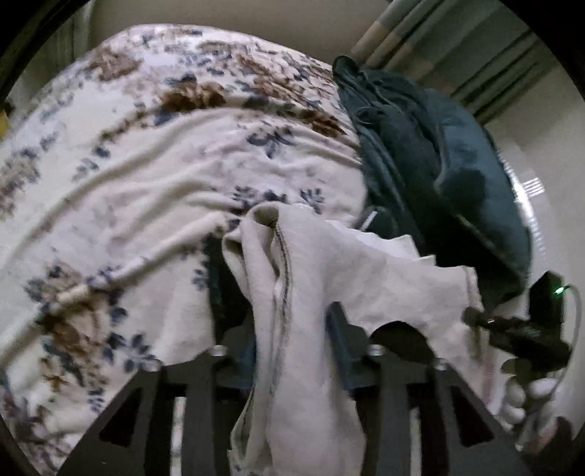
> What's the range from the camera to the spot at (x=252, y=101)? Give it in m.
0.381 metres
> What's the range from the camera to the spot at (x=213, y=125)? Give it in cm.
32.0 centimetres
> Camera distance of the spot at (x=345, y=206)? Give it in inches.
15.4 inches
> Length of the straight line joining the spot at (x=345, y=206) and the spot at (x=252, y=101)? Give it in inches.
11.2 inches
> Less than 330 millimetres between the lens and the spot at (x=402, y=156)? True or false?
False
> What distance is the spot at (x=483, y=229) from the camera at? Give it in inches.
11.6 inches
